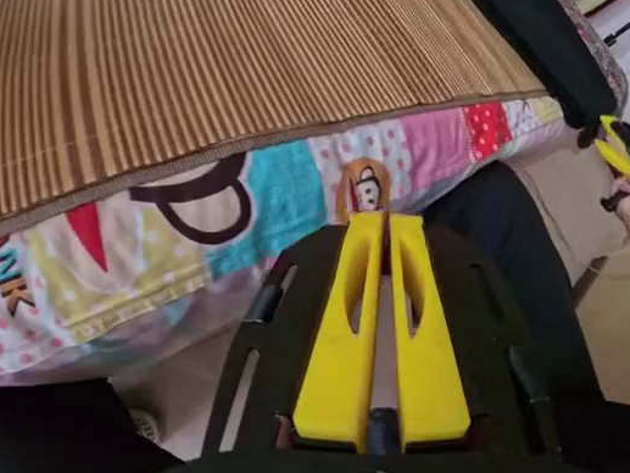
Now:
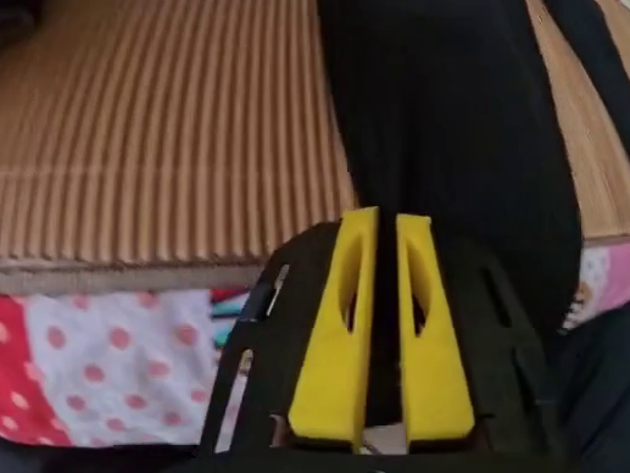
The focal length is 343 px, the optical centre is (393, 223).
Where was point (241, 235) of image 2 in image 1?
[1, 199]
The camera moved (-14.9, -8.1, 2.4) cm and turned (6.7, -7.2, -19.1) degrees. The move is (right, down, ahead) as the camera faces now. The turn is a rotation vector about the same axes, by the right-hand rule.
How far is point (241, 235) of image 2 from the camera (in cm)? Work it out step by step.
In image 1: (1, 199)
Lens distortion: too large to triangulate
Estimated depth ≈ 13.9 cm
